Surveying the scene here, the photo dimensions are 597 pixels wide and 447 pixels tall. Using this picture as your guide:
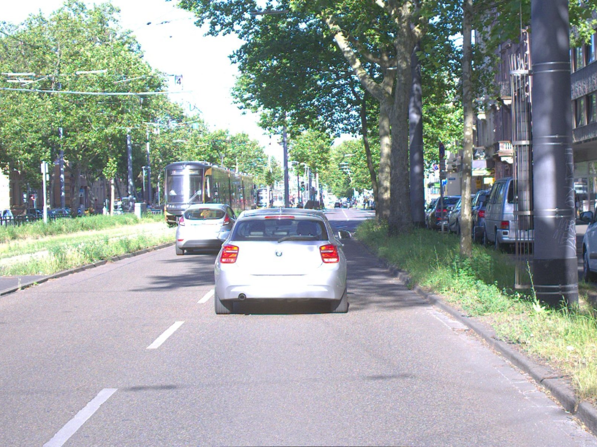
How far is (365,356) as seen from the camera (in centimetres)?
1258

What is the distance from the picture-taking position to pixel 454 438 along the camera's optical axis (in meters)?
8.21

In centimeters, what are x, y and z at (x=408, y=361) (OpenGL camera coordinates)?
(104, -130, -1206)

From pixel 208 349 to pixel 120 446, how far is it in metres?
5.11

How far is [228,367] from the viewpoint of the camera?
11.7m

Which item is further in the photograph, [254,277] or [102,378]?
[254,277]

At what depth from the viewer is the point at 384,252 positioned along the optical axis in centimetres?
3413

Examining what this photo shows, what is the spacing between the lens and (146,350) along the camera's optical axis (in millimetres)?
13128

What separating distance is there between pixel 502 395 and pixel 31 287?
543 inches

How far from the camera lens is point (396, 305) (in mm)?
18522

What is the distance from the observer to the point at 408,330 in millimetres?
14833

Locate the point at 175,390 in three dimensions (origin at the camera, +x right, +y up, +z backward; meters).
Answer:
(-1.00, -1.36, -10.45)

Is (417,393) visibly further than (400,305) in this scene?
No

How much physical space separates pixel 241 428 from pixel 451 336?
18.7 ft

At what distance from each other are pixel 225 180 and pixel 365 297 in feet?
164

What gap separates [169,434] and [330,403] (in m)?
1.54

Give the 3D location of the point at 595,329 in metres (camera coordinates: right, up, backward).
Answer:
(3.05, -1.08, -13.11)

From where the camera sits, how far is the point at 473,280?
17.9m

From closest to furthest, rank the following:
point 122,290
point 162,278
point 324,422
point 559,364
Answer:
point 324,422, point 559,364, point 122,290, point 162,278

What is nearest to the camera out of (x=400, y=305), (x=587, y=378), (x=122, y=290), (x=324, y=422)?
(x=324, y=422)

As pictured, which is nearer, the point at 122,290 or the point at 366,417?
the point at 366,417

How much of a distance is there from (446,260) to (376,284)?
2.13 meters

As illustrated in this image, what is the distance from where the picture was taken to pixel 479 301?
55.0 feet
